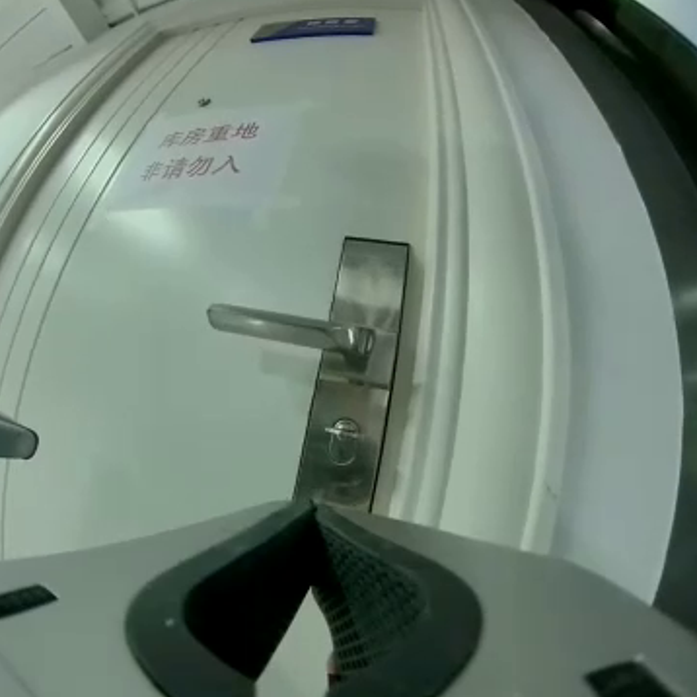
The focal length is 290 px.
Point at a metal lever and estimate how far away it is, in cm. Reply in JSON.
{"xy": [279, 328], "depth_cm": 21.6}
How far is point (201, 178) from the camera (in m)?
0.36
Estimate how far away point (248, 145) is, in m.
0.37
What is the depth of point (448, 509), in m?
0.20
